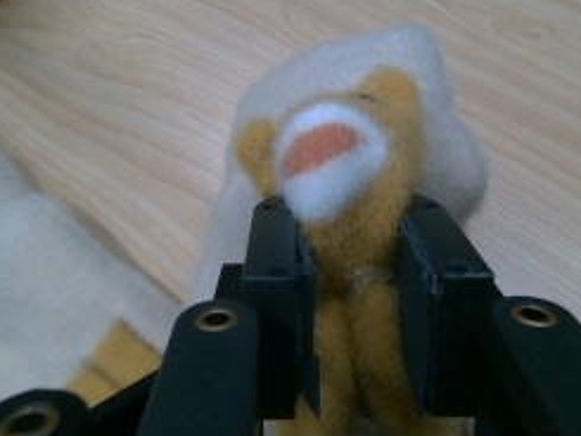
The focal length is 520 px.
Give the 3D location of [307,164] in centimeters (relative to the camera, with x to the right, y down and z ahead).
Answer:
(0.3, -1.0, 9.5)

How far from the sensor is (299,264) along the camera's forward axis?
0.269ft

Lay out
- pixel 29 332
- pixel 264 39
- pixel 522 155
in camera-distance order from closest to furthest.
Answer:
pixel 29 332, pixel 522 155, pixel 264 39

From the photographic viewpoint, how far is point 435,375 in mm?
76

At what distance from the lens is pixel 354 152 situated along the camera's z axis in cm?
9.5

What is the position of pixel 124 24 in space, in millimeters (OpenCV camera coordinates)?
(-106, -123, 326)

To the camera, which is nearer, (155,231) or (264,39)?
(155,231)

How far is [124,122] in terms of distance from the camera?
280 mm

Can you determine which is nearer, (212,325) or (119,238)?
(212,325)

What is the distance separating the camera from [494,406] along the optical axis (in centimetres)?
7.1

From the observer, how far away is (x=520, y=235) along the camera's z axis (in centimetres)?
21.7

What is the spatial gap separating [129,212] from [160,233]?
21 millimetres

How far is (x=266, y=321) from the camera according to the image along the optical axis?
7.5cm

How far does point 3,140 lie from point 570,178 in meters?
0.290

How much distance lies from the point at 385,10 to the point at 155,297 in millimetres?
213

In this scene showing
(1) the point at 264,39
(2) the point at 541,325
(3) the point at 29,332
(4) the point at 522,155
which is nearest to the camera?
(2) the point at 541,325

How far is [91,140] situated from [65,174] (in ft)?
0.076

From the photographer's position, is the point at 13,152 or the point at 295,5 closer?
the point at 13,152

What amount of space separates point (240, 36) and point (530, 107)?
168mm

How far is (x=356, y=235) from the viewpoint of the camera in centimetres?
9.3

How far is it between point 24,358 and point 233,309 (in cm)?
17.2

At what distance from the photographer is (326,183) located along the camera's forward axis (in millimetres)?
93

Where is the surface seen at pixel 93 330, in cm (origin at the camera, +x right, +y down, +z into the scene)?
(-7.6, 4.4, 20.3)
